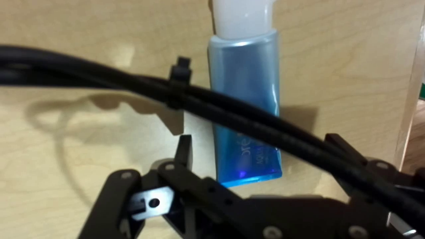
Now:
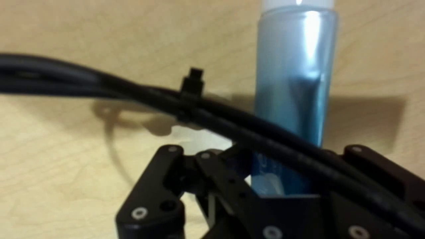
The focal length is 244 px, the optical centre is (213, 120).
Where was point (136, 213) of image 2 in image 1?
on the gripper
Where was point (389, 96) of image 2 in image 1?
[374, 93]
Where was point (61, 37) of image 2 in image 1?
out of view
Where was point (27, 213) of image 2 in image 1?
[18, 179]
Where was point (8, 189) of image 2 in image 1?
[2, 148]
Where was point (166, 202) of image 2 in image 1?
on the gripper
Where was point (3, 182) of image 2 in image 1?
out of view
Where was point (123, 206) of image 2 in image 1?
on the gripper
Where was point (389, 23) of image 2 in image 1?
[387, 31]
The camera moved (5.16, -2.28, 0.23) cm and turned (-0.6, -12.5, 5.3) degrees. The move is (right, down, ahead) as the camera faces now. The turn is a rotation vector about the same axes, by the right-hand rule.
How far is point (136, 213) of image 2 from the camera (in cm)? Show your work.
In image 1: it moves with the camera, so can't triangulate
Depth by eye ~ 8.5 cm
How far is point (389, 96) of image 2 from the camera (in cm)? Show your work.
In image 1: (374, 93)
Lens distortion: small
Without the rotation = (374, 93) rotated by (0.6, 12.5, -5.3) degrees = (461, 64)
Disparity in x = 461 - 389 = 72 px
Pixels from centre = 461 - 213 = 248 px
Depth = (focal length * move right - pixels from centre * move ahead) / disparity = (244 * 5.16 - 248 * 0.23) / 72 = (1259.04 - 57.04) / 72 = 1202 / 72 = 16.7 cm
